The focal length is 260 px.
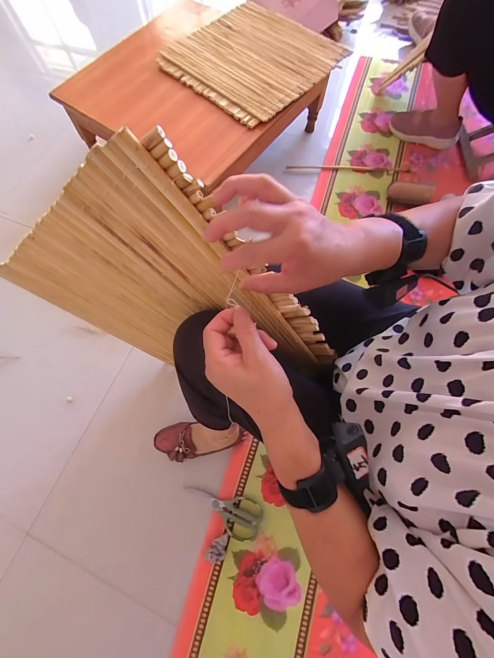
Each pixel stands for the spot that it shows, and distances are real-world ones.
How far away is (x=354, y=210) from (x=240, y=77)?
1.847ft

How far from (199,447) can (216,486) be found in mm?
118

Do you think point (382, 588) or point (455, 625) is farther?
point (382, 588)

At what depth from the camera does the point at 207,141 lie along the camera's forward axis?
77.8 cm

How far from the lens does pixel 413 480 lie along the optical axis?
23.8 cm

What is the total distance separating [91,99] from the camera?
786 millimetres

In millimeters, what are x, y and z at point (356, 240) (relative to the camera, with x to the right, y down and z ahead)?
(109, -88, 272)

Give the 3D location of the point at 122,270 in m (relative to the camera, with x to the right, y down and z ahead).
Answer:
(-0.181, -0.083, 0.374)

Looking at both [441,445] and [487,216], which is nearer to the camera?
[441,445]

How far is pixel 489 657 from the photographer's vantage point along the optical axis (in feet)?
0.518

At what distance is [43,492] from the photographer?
66.7 cm

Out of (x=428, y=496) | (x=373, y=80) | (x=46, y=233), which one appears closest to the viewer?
(x=428, y=496)

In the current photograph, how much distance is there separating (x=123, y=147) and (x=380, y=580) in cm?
43.5

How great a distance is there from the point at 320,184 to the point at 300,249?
1000 mm

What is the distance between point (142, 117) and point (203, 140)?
189mm

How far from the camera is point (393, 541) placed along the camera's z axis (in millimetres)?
245

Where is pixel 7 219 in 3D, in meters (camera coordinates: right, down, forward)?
(-0.910, -0.413, 0.963)

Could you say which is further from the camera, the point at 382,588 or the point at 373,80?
the point at 373,80

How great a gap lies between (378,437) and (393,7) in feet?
6.623

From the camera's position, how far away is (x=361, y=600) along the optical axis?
250 mm

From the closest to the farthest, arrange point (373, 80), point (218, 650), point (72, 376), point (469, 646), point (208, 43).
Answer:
point (469, 646) → point (218, 650) → point (72, 376) → point (208, 43) → point (373, 80)

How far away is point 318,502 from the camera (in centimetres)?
25.3

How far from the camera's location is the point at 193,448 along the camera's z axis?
0.678 meters
